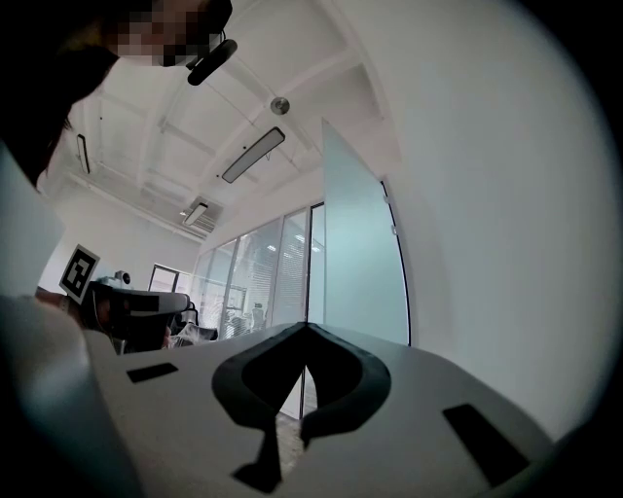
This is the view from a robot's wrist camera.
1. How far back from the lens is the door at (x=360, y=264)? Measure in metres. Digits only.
0.54
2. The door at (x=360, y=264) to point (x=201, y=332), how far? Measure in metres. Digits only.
1.60
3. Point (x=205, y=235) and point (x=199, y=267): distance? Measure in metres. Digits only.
1.09
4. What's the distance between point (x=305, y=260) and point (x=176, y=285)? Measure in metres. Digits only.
4.55
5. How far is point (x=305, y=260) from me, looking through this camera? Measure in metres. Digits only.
1.56
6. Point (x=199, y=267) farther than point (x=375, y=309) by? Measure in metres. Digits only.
3.01
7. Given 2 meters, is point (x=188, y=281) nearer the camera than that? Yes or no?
no
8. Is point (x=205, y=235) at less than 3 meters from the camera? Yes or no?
no
